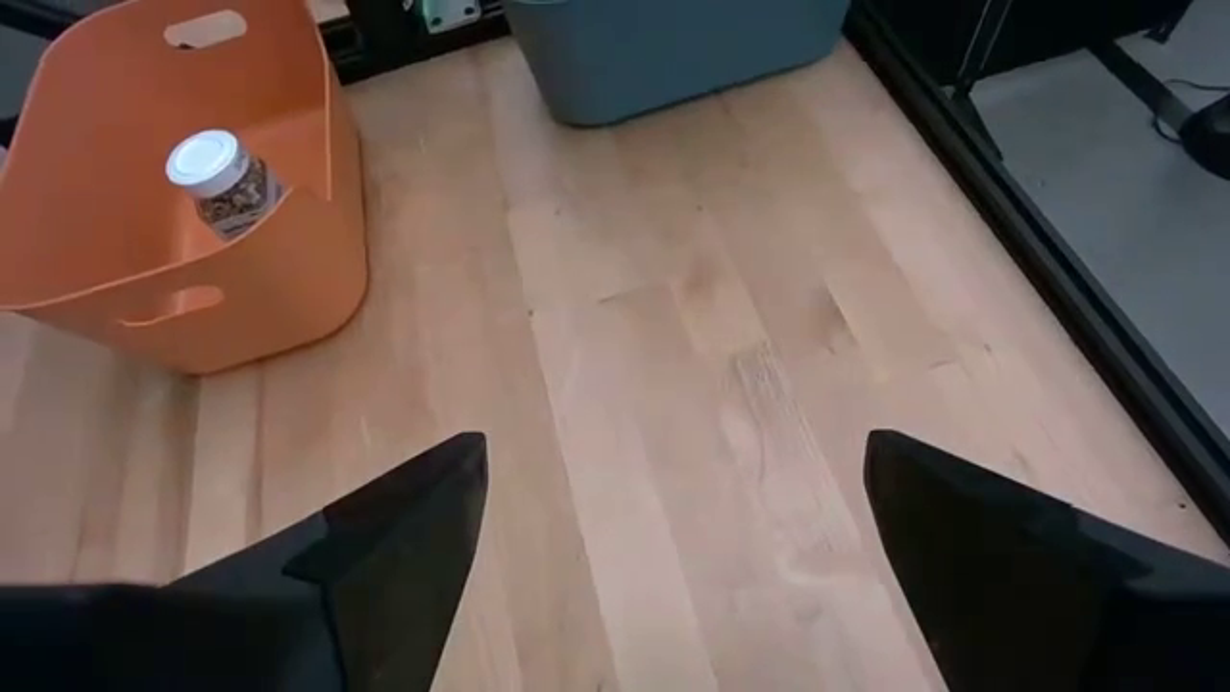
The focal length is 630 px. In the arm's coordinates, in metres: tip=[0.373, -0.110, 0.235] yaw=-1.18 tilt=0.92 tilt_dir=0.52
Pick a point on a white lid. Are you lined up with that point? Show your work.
White lid: pixel (206, 162)
Where the gripper would land if lowered straight down: (719, 633)
Offset right in the picture ≈ -0.275 m
Offset up in the picture ≈ 0.245 m
Picture right, in the arm's axes = (cos(yaw), sin(yaw)) = (cos(-1.18), sin(-1.18)) = (0.381, -0.925)
Picture up, in the arm's axes = (-sin(yaw), cos(yaw)) = (0.925, 0.381)
Move = offset right × picture right + offset up × picture up = -0.275 × (0.381, -0.925) + 0.245 × (0.925, 0.381) = (0.122, 0.348) m
New position = tip + move = (0.373, -0.110) + (0.122, 0.348) = (0.495, 0.238) m
Length of the move = √(0.122² + 0.348²) = 0.369 m
Lined up (within 0.02 m)? 0.369 ≥ 0.02, so no
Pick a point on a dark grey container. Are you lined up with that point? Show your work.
Dark grey container: pixel (625, 56)
Where the gripper would land if lowered straight down: (719, 633)
Offset right in the picture ≈ -0.031 m
Offset up in the picture ≈ 0.353 m
Picture right, in the arm's axes = (cos(yaw), sin(yaw)) = (cos(-1.18), sin(-1.18)) = (0.381, -0.925)
Picture up, in the arm's axes = (-sin(yaw), cos(yaw)) = (0.925, 0.381)
Move = offset right × picture right + offset up × picture up = -0.031 × (0.381, -0.925) + 0.353 × (0.925, 0.381) = (0.315, 0.163) m
New position = tip + move = (0.373, -0.110) + (0.315, 0.163) = (0.688, 0.053) m
Length of the move = √(0.315² + 0.163²) = 0.355 m
Lined up (within 0.02 m)? 0.355 ≥ 0.02, so no
